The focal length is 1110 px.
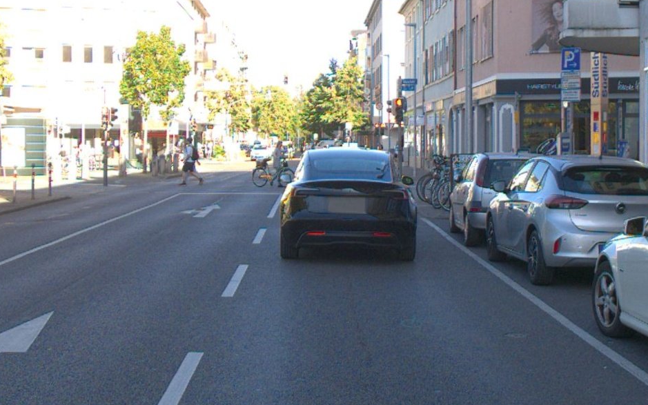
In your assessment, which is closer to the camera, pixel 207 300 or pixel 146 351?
pixel 146 351

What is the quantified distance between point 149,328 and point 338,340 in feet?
5.44

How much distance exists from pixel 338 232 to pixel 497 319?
4.39m

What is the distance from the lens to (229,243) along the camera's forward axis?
17043 mm

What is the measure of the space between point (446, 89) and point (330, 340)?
51.1 metres

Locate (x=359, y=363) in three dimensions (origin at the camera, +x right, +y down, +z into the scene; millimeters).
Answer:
(256, 1105, 8093)

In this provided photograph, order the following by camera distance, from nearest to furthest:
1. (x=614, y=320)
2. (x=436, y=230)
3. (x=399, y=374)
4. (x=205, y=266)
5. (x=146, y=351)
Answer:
(x=399, y=374) → (x=146, y=351) → (x=614, y=320) → (x=205, y=266) → (x=436, y=230)

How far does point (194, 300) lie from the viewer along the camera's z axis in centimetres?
1106

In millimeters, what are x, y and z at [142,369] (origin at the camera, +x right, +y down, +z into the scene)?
(-1247, 1092, 7757)

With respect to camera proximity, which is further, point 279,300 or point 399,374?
point 279,300

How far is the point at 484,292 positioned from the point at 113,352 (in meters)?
4.93

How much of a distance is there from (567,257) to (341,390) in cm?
566

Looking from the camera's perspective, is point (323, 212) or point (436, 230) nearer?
point (323, 212)

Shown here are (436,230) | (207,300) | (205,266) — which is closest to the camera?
(207,300)

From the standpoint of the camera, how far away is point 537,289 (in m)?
12.2

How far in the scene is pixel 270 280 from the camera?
12.6 meters

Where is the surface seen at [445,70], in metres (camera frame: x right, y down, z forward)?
(6.35, -6.57, 57.76)

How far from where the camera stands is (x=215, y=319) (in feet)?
32.8

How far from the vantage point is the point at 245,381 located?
736cm

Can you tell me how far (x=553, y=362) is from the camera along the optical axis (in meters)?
8.18

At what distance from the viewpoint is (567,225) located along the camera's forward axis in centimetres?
1228

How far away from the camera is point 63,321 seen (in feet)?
32.4

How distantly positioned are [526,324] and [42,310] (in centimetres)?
440
